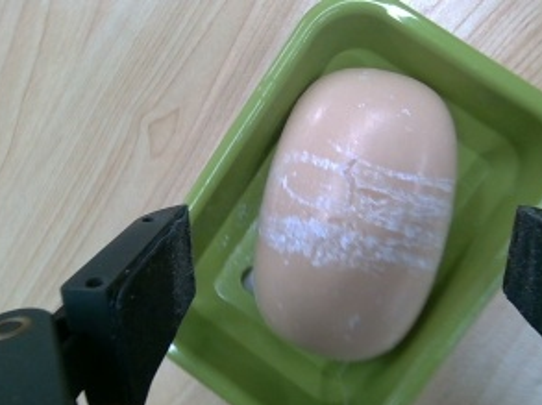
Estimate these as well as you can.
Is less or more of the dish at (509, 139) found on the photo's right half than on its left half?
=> More.
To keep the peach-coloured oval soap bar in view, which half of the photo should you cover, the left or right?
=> Left.
